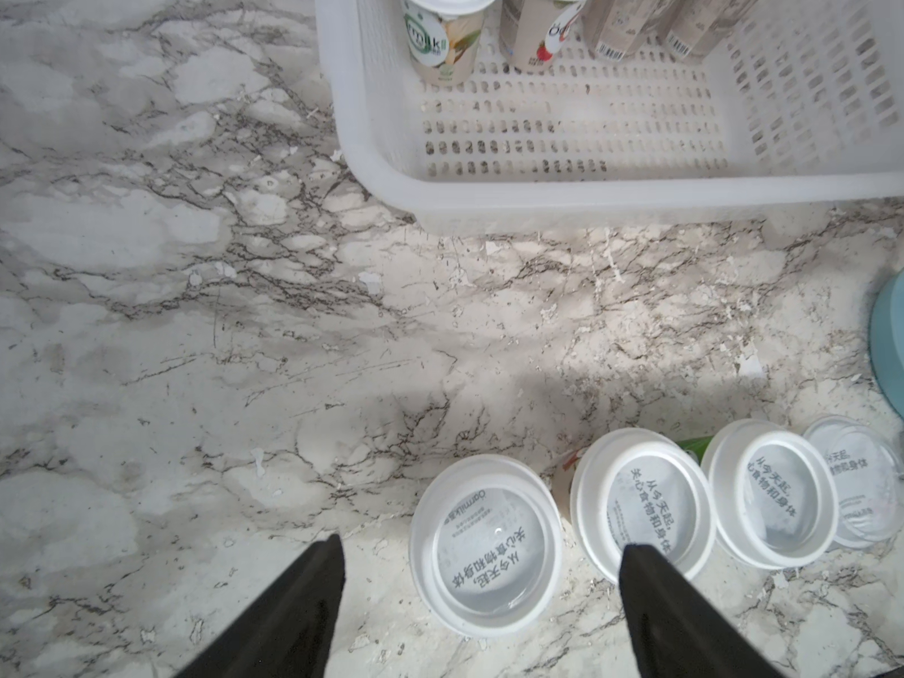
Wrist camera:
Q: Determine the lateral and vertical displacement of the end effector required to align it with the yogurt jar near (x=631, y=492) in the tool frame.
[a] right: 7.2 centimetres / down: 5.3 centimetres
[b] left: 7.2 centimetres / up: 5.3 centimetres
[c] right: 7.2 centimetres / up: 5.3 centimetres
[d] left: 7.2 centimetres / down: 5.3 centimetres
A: [a]
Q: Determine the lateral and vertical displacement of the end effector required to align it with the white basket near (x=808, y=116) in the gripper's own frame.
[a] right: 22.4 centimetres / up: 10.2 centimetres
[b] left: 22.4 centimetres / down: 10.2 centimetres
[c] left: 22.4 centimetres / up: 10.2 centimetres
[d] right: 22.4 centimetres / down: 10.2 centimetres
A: [a]
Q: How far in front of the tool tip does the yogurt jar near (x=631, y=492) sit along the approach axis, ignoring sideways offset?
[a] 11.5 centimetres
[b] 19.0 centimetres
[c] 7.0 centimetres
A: [c]
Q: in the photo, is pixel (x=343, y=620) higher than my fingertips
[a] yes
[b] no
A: [b]
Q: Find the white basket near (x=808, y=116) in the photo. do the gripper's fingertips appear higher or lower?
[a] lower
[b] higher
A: [a]
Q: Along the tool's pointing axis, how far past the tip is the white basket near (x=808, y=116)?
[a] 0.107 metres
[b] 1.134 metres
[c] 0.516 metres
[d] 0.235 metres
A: [d]
